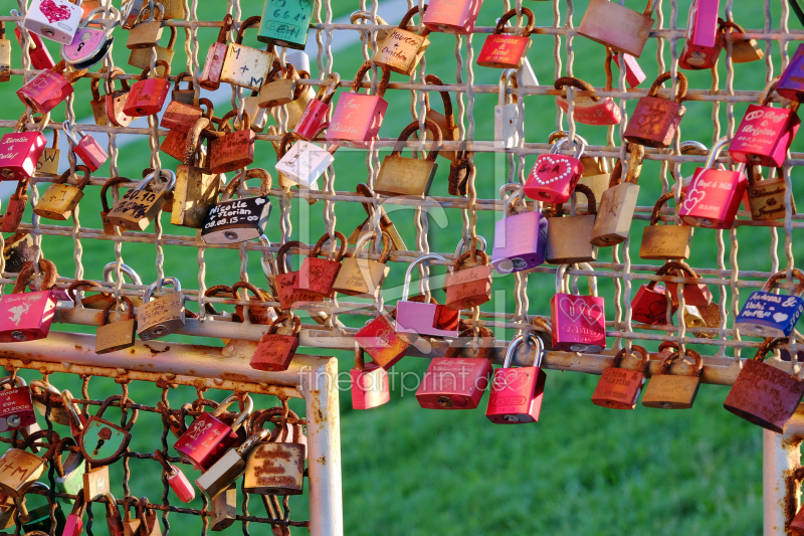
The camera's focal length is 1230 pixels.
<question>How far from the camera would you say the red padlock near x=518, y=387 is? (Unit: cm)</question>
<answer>85.4 cm</answer>
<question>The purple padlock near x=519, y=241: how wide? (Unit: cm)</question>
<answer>3.7 cm</answer>
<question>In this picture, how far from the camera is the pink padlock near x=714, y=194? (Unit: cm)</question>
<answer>81.0 cm</answer>
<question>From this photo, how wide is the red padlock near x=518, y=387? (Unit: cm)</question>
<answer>3.7 cm</answer>
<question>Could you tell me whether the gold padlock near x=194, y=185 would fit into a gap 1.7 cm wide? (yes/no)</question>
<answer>no</answer>
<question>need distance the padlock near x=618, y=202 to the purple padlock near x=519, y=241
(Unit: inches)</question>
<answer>2.9 in</answer>
